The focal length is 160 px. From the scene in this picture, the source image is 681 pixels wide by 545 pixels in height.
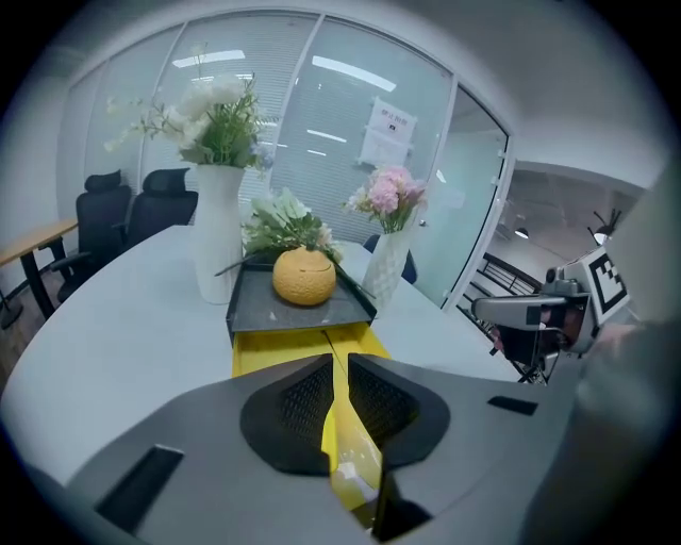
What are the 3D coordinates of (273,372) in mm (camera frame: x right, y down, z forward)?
(-36, 54, 77)

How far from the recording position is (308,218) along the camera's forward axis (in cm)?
34.0

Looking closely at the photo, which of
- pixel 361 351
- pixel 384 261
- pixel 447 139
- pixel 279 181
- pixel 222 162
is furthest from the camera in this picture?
pixel 447 139

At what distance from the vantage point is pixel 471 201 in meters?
1.332

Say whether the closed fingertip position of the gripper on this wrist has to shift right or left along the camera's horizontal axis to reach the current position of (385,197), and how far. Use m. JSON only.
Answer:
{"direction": "right", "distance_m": 0.054}

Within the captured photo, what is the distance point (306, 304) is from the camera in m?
0.227

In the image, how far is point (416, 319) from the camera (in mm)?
380

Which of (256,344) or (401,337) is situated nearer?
(256,344)

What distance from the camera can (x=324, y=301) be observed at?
0.253 metres

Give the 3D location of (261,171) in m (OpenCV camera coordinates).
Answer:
(-0.125, -0.166, 0.219)

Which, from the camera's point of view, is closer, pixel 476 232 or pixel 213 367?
pixel 213 367

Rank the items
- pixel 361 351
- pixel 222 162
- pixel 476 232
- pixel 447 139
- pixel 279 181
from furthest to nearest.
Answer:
pixel 476 232
pixel 447 139
pixel 279 181
pixel 361 351
pixel 222 162

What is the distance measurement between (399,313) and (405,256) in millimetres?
172

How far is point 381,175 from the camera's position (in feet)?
0.694

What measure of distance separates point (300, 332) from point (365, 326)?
107mm

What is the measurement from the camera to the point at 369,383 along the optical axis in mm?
80

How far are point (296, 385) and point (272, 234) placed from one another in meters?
0.268

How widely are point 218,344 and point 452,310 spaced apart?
211.9 cm

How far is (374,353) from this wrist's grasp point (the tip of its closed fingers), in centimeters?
14.3

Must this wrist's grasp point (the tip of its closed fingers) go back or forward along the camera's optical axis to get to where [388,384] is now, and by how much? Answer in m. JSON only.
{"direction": "back", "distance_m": 0.045}

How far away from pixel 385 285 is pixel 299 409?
0.259 m

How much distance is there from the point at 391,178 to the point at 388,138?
1058 mm

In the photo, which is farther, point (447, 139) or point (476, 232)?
point (476, 232)

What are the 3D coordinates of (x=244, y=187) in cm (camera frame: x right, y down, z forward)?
(-60.3, -55.5, 86.5)

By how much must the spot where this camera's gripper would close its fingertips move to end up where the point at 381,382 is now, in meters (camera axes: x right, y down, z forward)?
(0.013, 0.001, -0.040)

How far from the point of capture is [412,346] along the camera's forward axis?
0.960 feet

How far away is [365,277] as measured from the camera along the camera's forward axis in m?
0.324
